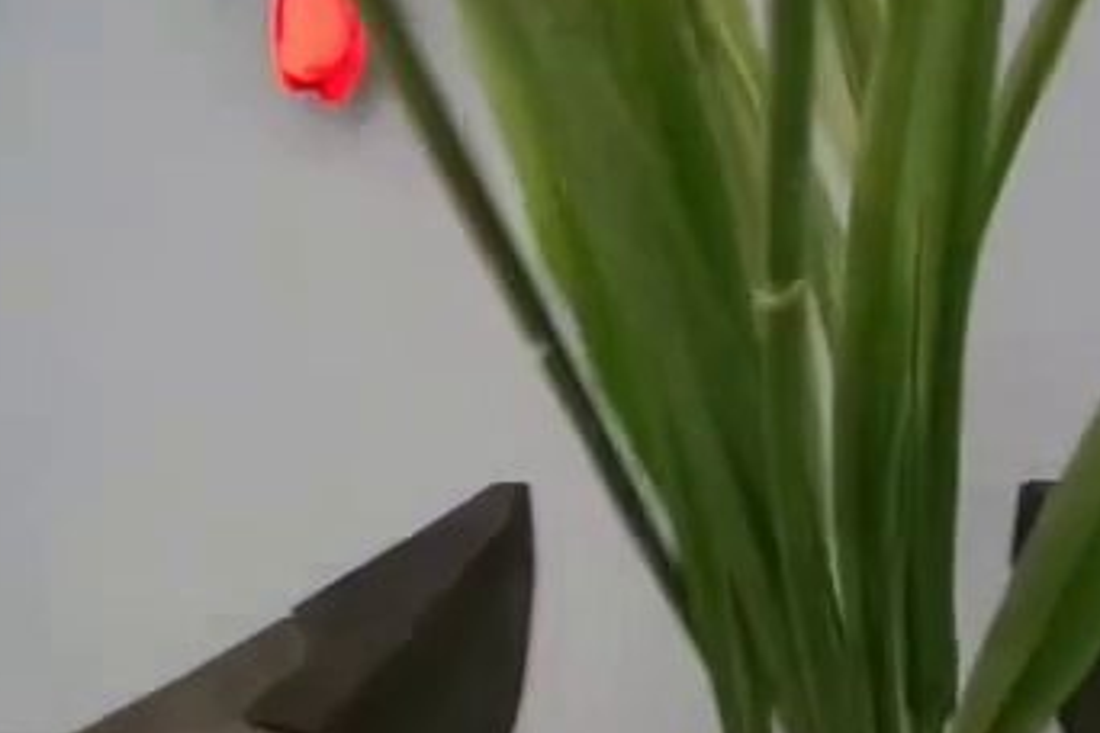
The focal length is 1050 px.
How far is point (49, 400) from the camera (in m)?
0.337
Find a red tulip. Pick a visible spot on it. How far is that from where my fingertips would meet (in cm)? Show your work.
Where the fingertips would meet: at (776, 535), depth: about 11.0 cm
Red tulip: at (316, 20), depth: about 33.3 cm
Forward = object depth - fingertip depth = 33.3 - 11.0 = 22.3 cm
Right of the fingertips: about -12.7 cm
Down from the fingertips: about -12.6 cm
Straight-line distance = sqrt(forward^2 + right^2 + down^2) = sqrt(22.3^2 + (-12.7)^2 + (-12.6)^2) = 28.6 cm
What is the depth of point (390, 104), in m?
0.352
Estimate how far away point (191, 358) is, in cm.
33.7
